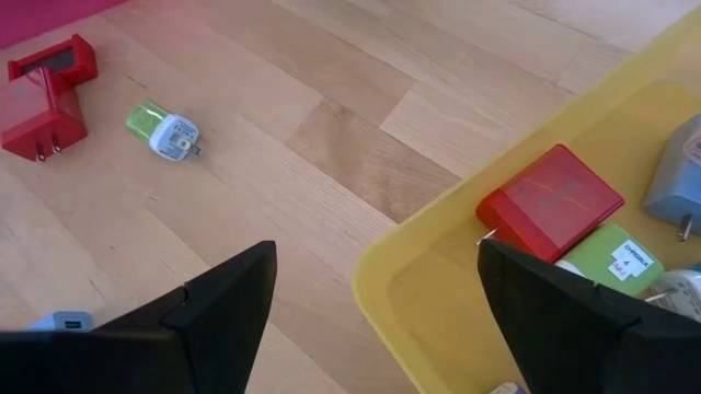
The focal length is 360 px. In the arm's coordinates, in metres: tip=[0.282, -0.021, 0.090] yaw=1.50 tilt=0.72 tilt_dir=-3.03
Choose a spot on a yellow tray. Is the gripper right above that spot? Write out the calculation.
Yellow tray: pixel (422, 301)
Going straight down, the gripper lands at: (398, 290)
Error right in the image ≈ 0.013 m
Error up in the image ≈ -0.006 m
Image right, in the arm's axes = (cos(yaw), sin(yaw)) = (cos(1.50), sin(1.50)) = (0.071, 0.997)
Image up, in the arm's axes = (-sin(yaw), cos(yaw)) = (-0.997, 0.071)
Move = error right * image right + error up * image up = 0.013 * (0.071, 0.997) + (-0.006) * (-0.997, 0.071) = (0.007, 0.013) m
New position = tip + move = (0.282, -0.021) + (0.007, 0.013) = (0.289, -0.008) m
Distance to move = sqrt(0.007^2 + 0.013^2) = 0.015 m
Lined up (within 0.02 m)? 0.015 < 0.02, so yes
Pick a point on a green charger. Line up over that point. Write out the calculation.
Green charger: pixel (609, 258)
Going straight down, the gripper lands at: (398, 290)
Error right in the image ≈ 0.101 m
Error up in the image ≈ 0.010 m
Image right, in the arm's axes = (cos(yaw), sin(yaw)) = (cos(1.50), sin(1.50)) = (0.071, 0.997)
Image up, in the arm's axes = (-sin(yaw), cos(yaw)) = (-0.997, 0.071)
Move = error right * image right + error up * image up = 0.101 * (0.071, 0.997) + 0.010 * (-0.997, 0.071) = (-0.003, 0.101) m
New position = tip + move = (0.282, -0.021) + (-0.003, 0.101) = (0.279, 0.080) m
Distance to move = sqrt((-0.003)^2 + 0.101^2) = 0.101 m
Lined up to begin with (within 0.02 m)? 0.101 >= 0.02, so no
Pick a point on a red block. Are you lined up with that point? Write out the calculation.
Red block: pixel (549, 207)
Going straight down, the gripper lands at: (398, 290)
Error right in the image ≈ 0.080 m
Error up in the image ≈ 0.038 m
Image right, in the arm's axes = (cos(yaw), sin(yaw)) = (cos(1.50), sin(1.50)) = (0.071, 0.997)
Image up, in the arm's axes = (-sin(yaw), cos(yaw)) = (-0.997, 0.071)
Move = error right * image right + error up * image up = 0.080 * (0.071, 0.997) + 0.038 * (-0.997, 0.071) = (-0.032, 0.082) m
New position = tip + move = (0.282, -0.021) + (-0.032, 0.082) = (0.250, 0.061) m
Distance to move = sqrt((-0.032)^2 + 0.082^2) = 0.088 m
Lined up (within 0.02 m)? 0.088 >= 0.02, so no
